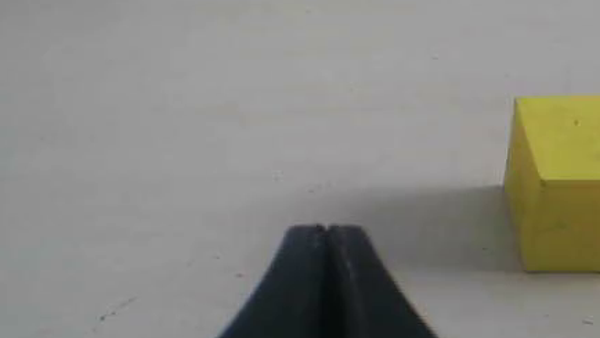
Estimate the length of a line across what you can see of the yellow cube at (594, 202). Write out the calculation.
Real size ~ 8.2 cm
Edges: (593, 271), (596, 95)
Apparent size = sqrt((596 - 593)**2 + (271 - 95)**2) = 176 px
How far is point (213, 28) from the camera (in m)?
0.536
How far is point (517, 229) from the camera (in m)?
0.335
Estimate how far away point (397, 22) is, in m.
0.523
